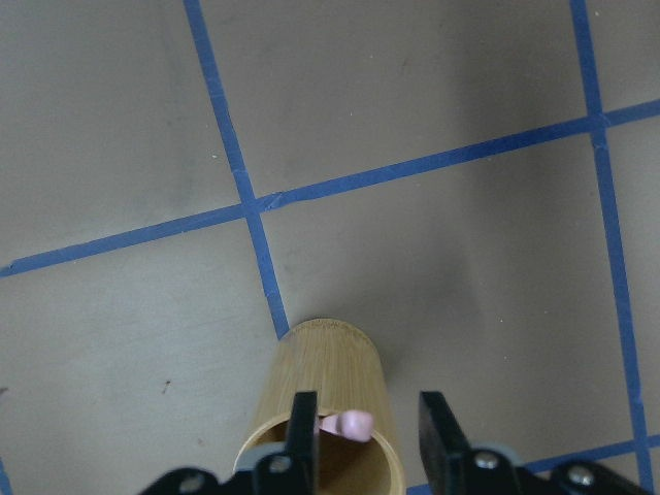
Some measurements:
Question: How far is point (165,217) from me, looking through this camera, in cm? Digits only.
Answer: 33.2

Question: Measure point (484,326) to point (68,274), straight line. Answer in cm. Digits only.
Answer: 29.7

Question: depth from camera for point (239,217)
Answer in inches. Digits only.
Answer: 13.0

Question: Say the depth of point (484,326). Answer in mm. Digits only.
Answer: 341

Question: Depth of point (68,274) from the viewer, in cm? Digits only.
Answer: 34.0

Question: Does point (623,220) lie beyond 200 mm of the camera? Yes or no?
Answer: Yes

